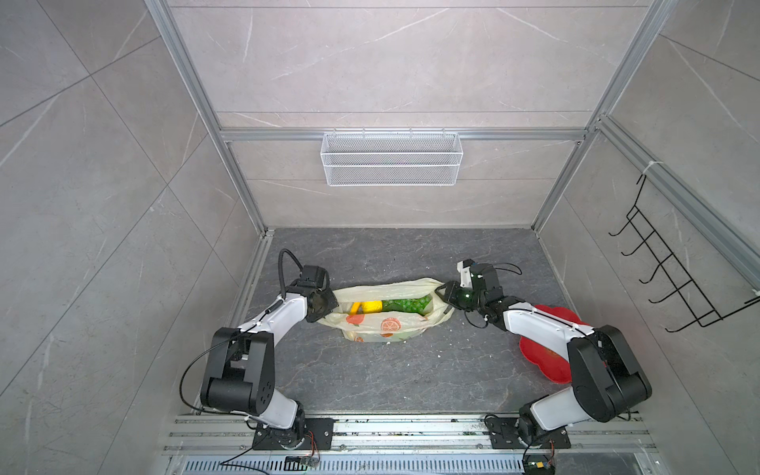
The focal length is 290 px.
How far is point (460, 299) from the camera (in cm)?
79.8
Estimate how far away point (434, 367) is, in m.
0.865
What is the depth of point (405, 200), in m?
1.168
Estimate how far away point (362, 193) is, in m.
1.142
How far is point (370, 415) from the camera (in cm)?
78.7
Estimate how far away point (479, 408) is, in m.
0.794
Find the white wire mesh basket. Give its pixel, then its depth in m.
(412, 162), 0.902 m
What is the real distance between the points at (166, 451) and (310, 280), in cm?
56.3
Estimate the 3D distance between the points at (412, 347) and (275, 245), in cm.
68.8
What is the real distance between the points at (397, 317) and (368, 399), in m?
0.241
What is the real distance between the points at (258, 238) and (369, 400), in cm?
83.7
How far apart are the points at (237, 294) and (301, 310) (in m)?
0.590
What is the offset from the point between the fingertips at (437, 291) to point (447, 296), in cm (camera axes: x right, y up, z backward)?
0.7, 0.1, 10.5
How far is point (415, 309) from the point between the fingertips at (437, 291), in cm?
10.6
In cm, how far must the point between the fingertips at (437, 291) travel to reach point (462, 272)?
10.7
